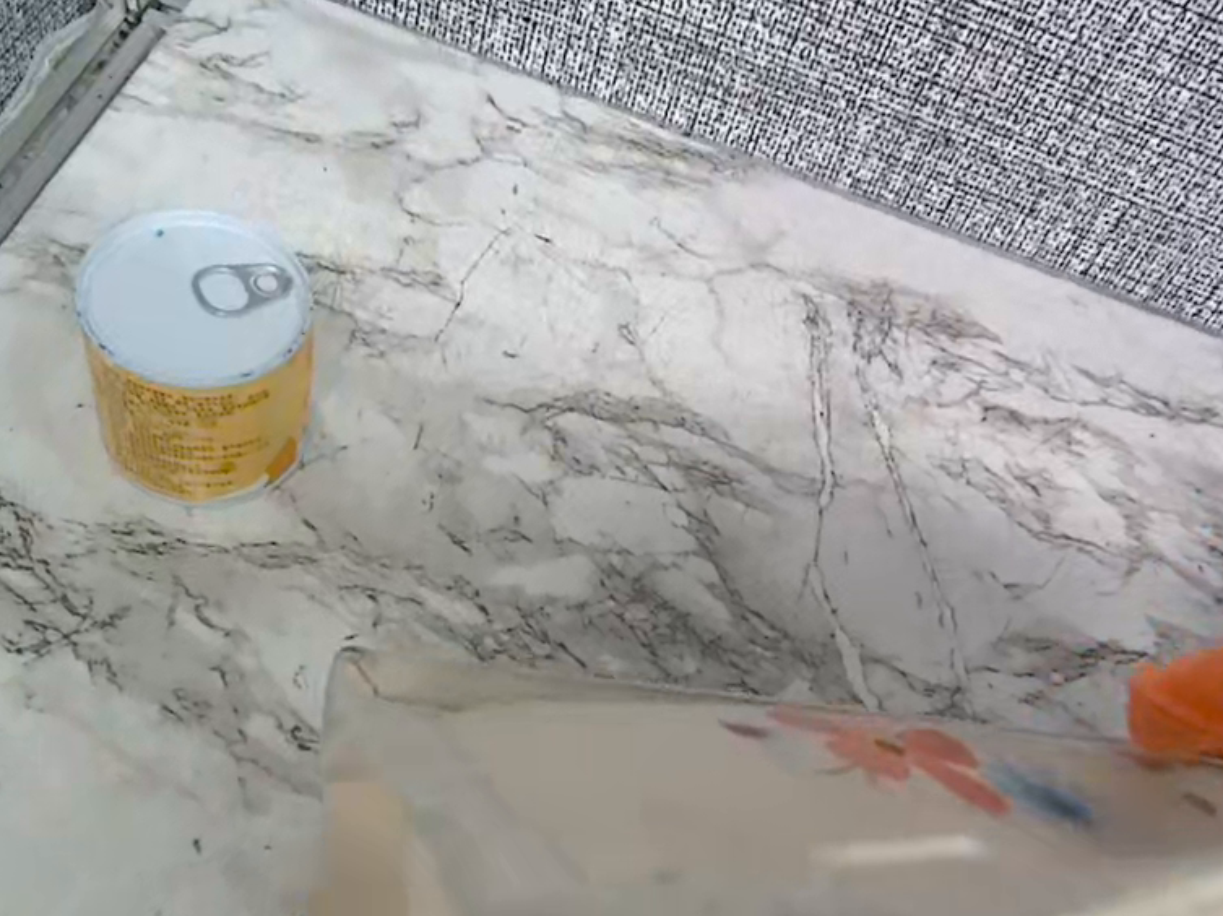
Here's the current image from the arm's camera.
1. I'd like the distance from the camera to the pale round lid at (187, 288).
0.361 meters.
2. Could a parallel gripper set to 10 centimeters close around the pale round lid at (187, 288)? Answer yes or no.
Yes
